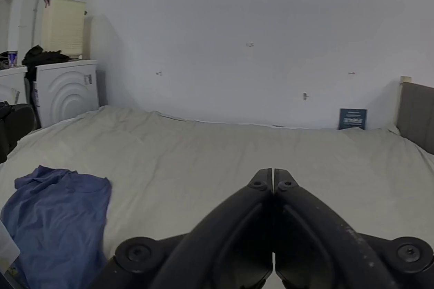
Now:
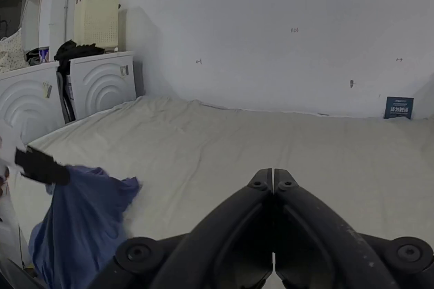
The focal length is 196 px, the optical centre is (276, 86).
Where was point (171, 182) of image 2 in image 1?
[129, 188]
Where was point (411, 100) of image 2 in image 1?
[364, 111]
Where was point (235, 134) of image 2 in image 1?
[190, 145]
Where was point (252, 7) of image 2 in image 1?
[211, 21]
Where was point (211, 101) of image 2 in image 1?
[171, 112]
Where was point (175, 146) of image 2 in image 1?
[134, 156]
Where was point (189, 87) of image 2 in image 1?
[150, 98]
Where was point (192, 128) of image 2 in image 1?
[150, 139]
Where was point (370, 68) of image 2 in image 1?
[323, 82]
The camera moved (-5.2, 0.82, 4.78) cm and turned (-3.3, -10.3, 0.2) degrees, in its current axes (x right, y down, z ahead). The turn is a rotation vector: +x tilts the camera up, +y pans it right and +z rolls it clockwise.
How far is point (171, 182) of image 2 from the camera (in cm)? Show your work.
Same point in image 1: (129, 188)
Lens distortion: too large to triangulate
Depth ≈ 44.8 cm
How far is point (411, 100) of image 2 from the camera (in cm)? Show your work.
Same point in image 1: (364, 111)
Lens distortion: too large to triangulate
Depth ≈ 98.6 cm
